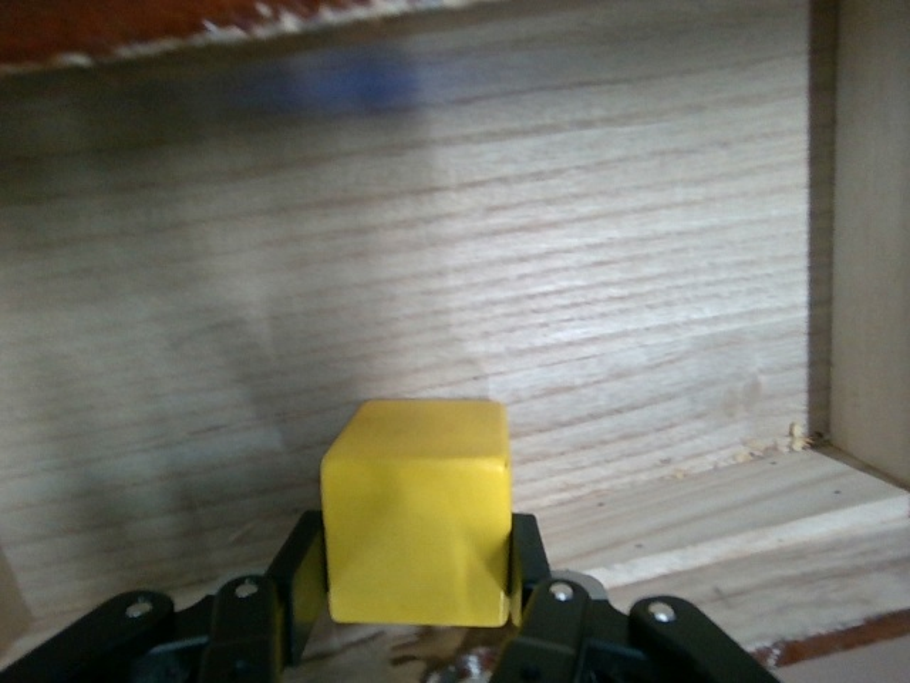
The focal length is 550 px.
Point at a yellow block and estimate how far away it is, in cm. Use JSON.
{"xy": [415, 470], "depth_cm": 13.8}
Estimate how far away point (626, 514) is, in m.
0.19
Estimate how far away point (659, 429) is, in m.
0.20
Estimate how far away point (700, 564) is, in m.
0.17
